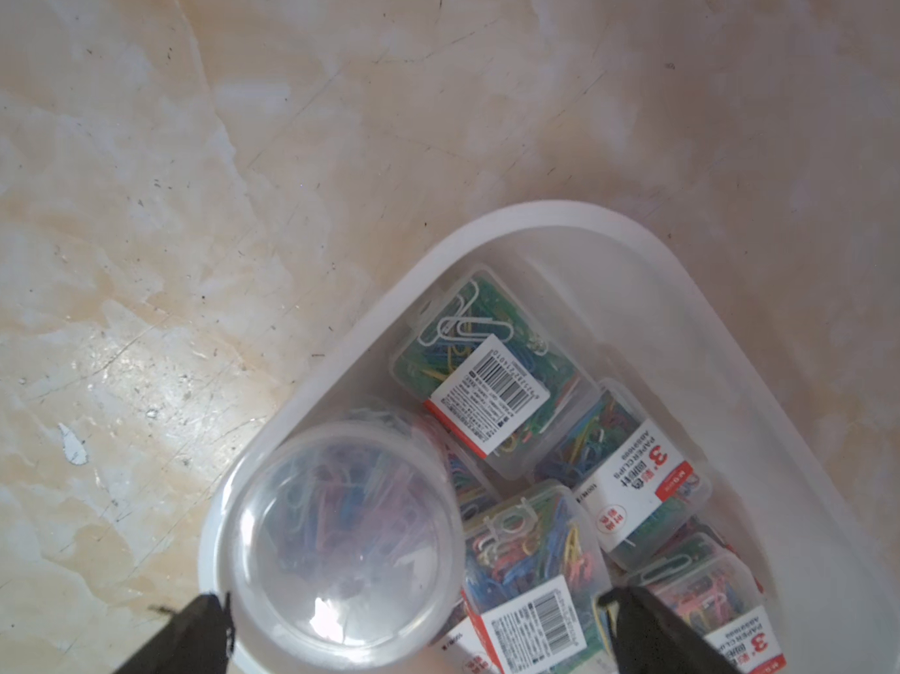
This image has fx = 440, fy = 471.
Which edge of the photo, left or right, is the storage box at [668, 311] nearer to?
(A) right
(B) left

(A)

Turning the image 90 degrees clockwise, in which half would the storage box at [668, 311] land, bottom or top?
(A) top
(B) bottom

(B)

